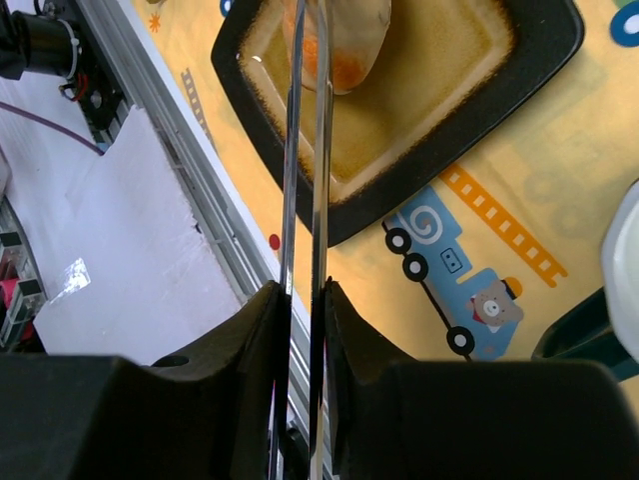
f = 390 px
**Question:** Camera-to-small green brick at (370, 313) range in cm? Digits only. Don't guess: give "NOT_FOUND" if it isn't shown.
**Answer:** NOT_FOUND

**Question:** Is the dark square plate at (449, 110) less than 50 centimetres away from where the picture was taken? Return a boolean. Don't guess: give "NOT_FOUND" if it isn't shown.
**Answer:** true

